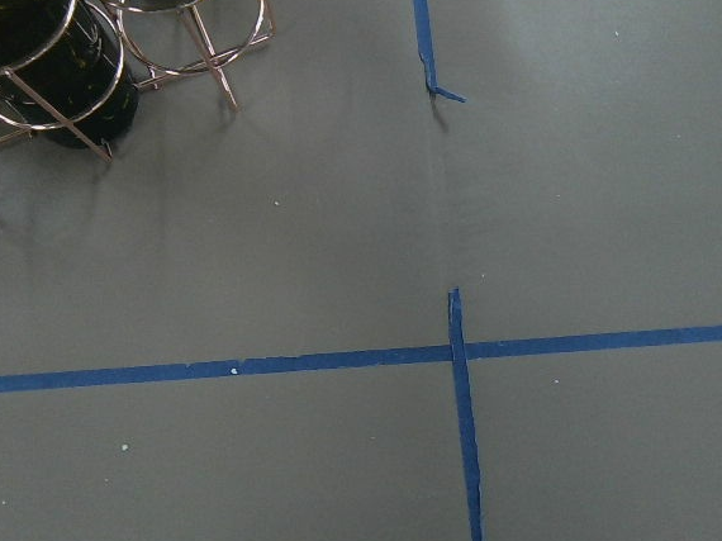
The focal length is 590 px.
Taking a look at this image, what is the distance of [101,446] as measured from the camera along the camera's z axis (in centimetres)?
35.0

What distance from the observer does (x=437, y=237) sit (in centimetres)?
37.6

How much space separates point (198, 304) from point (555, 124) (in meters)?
0.260

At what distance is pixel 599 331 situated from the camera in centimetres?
36.4

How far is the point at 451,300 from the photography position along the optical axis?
14.48 inches

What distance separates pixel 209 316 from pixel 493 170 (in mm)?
204

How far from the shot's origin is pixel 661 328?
364 millimetres

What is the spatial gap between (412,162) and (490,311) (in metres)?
0.108

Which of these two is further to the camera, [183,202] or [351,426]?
[183,202]

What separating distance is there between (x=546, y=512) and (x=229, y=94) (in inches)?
12.90

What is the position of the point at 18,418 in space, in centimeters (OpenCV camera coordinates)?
(-20.6, 8.9, 35.3)

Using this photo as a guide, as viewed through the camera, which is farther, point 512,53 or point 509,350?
point 512,53

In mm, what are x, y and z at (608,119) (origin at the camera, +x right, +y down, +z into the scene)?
(165, -100, 392)

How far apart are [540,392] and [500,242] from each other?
0.312 feet

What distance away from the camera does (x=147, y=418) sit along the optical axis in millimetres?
353

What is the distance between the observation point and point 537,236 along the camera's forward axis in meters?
0.376

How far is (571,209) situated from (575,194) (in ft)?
0.035

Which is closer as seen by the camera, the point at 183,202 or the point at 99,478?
the point at 99,478

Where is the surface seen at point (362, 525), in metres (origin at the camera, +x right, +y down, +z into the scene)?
(0.001, 0.148, 0.342)

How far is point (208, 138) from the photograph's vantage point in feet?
1.275

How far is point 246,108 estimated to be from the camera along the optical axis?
0.393 metres
